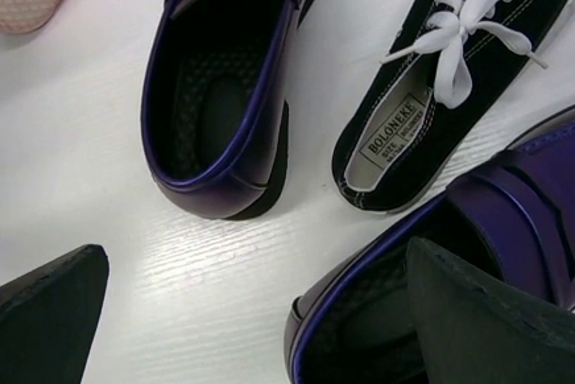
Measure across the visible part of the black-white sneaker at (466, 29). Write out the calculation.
Actual span ≈ 7.6 cm
Edges: (415, 2), (528, 62)
Span in the image = sqrt((528 - 415)^2 + (62 - 2)^2) = 128 px
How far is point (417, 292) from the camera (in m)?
0.139
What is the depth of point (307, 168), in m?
0.361
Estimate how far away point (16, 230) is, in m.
0.410
